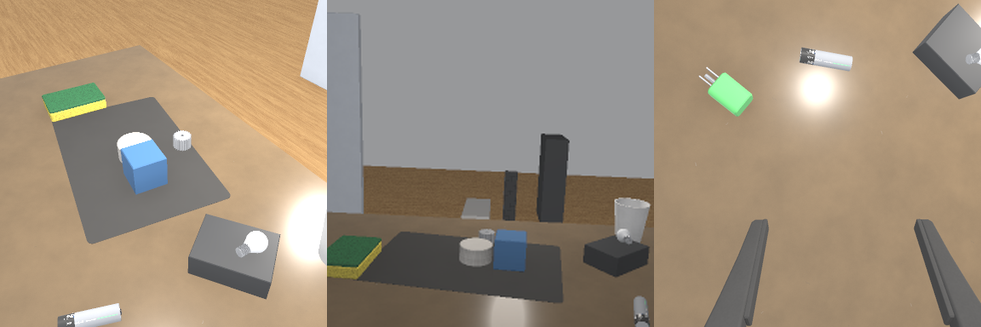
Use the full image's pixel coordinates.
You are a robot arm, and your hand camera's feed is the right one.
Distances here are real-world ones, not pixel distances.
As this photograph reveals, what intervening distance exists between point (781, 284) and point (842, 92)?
25.9cm

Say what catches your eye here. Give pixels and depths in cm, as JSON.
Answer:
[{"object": "battery", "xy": [826, 59], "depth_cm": 35.4}, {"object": "box", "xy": [954, 52], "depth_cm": 36.0}, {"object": "plug", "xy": [728, 92], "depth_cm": 32.7}]

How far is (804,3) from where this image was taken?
0.367 meters

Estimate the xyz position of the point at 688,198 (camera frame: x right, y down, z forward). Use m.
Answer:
(-0.155, 0.042, 0.348)

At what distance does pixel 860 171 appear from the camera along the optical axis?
379 mm

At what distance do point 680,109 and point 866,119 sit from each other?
0.756 ft

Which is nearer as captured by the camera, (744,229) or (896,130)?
(744,229)

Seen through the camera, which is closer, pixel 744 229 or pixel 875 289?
pixel 744 229

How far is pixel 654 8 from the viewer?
342 millimetres

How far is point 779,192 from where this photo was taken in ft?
1.194

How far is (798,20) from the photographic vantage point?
0.366 meters

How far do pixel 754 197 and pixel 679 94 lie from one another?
5.99 inches

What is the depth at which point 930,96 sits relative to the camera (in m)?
0.393

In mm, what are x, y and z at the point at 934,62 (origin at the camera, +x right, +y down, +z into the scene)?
(154, -131, 373)

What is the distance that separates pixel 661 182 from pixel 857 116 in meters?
0.254

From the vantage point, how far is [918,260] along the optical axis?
1.285 ft

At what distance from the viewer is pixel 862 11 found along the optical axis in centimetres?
37.8
